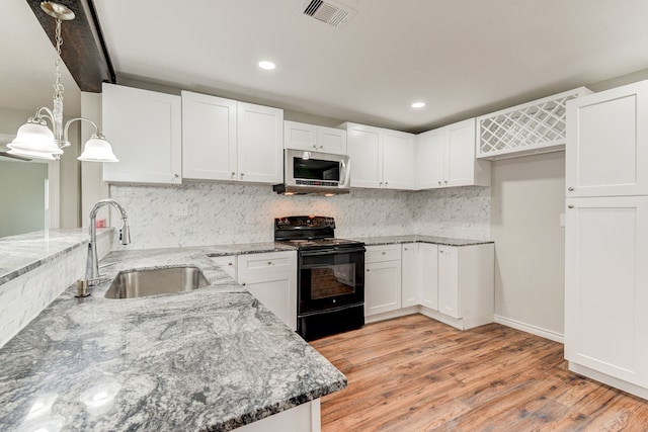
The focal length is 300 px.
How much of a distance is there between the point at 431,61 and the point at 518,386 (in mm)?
2528

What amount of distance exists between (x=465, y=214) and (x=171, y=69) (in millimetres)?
3574

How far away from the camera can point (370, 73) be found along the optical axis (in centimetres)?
256

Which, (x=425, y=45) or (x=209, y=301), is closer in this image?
(x=209, y=301)

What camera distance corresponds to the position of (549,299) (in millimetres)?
3057

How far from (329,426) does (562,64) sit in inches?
122

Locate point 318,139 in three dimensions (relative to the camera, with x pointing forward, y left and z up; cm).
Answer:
(337, 6, 86)

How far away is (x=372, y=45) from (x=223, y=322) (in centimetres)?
203

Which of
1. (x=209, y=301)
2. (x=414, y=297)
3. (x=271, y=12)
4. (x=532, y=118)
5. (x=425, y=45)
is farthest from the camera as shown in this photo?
(x=414, y=297)

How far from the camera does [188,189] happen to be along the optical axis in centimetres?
303

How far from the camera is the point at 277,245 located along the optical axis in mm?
3119

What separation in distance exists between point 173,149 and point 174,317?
202 centimetres

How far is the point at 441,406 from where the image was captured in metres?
1.98

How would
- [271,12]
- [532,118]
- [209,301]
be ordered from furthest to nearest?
[532,118] → [271,12] → [209,301]

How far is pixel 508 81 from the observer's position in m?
2.67

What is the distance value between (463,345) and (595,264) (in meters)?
1.30

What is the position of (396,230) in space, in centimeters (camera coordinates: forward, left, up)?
(441, -106, -21)

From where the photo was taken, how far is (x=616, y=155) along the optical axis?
212cm

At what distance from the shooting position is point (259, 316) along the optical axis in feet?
3.49

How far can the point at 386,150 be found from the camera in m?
3.85

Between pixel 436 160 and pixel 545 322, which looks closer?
pixel 545 322

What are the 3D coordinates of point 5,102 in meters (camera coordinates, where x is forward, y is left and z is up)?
(3.34, 3.52, 1.26)

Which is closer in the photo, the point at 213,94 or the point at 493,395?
the point at 493,395
